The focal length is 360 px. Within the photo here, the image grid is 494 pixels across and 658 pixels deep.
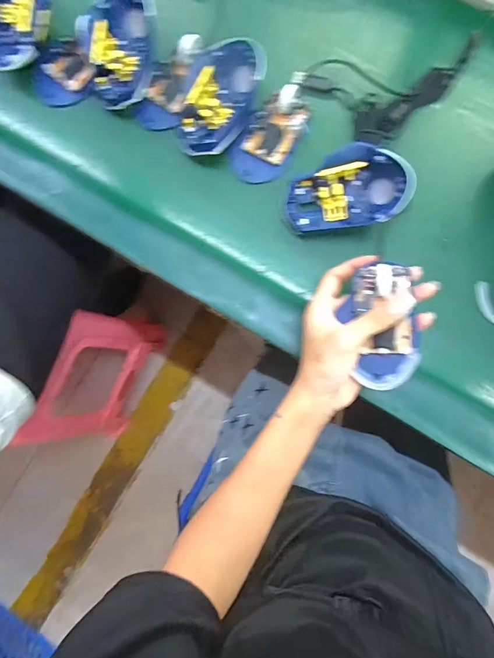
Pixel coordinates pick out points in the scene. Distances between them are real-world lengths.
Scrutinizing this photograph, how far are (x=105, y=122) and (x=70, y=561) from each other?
45.97 inches

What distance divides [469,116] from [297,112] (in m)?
0.188

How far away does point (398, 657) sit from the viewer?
286 mm

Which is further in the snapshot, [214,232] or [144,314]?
[144,314]

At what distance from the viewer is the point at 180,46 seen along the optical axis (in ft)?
1.278

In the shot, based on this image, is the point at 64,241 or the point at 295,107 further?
the point at 64,241

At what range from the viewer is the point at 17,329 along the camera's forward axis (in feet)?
1.797

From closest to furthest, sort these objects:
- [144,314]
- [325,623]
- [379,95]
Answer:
[325,623], [379,95], [144,314]

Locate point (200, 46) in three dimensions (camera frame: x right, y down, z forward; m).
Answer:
(-0.051, -0.311, 0.401)

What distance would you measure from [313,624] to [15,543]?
3.960 ft

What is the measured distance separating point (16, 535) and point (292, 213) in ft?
4.330

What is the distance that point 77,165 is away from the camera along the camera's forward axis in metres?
0.424

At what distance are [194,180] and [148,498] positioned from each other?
957 mm

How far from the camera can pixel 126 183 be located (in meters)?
0.420

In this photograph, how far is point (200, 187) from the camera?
40.9 centimetres

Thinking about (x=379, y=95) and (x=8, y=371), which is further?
(x=8, y=371)

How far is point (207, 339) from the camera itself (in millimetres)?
1106

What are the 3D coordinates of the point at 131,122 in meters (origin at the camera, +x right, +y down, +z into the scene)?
(-0.132, -0.236, 0.416)

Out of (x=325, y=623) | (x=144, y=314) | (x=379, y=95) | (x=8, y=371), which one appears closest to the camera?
(x=325, y=623)

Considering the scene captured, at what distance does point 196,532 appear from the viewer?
338 mm

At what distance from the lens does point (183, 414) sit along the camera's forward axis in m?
1.106

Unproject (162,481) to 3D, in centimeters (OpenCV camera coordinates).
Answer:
(-24.6, 44.7, 106.6)

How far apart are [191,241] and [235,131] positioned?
0.417ft
